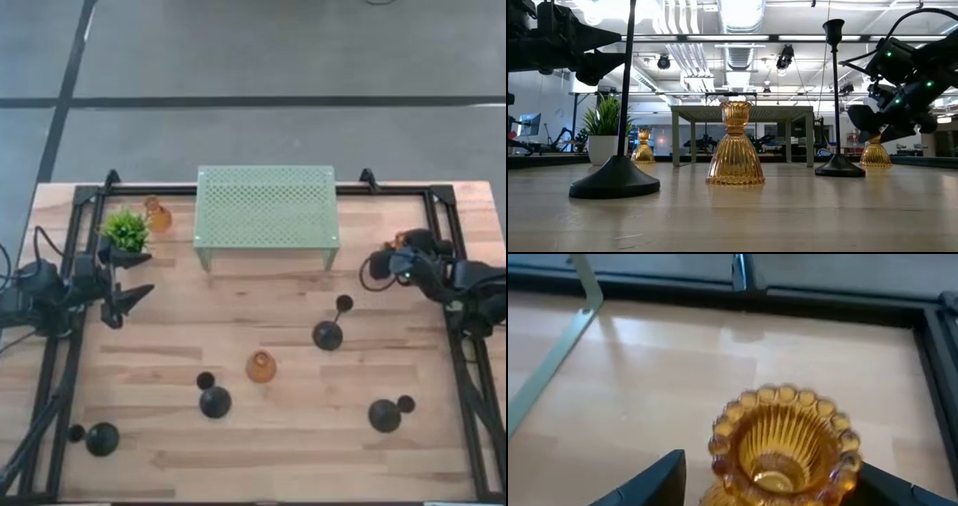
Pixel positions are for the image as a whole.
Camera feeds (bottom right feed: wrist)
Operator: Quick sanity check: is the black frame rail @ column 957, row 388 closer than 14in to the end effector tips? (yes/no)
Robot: Yes
